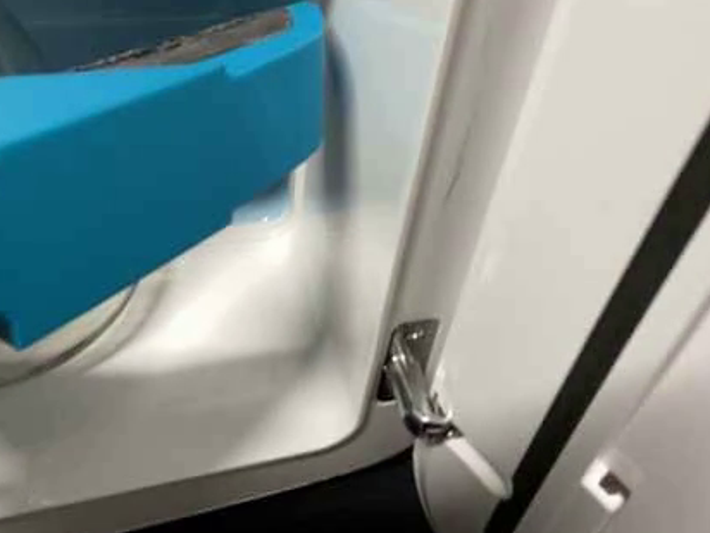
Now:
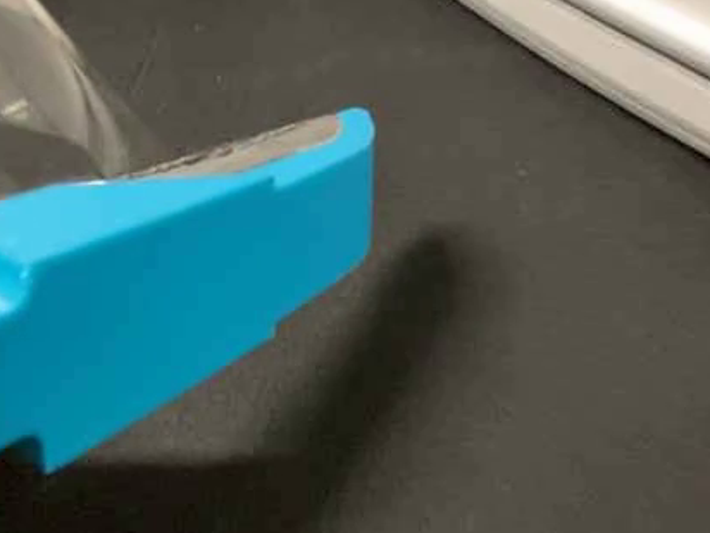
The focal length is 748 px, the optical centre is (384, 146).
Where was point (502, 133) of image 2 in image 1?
out of view
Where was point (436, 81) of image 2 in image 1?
out of view
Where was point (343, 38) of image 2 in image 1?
out of view
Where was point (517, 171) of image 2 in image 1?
out of view
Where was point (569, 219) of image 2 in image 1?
out of view
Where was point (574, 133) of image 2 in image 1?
out of view
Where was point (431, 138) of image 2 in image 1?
out of view
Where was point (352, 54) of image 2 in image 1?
out of view
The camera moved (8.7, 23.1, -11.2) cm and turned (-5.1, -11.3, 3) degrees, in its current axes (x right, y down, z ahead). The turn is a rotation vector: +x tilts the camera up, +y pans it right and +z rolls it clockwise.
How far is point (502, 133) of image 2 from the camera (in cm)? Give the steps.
In image 1: out of view, so can't triangulate
Estimated depth ~ 16.9 cm
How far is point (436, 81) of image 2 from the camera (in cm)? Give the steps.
In image 1: out of view, so can't triangulate
Estimated depth ~ 18.2 cm
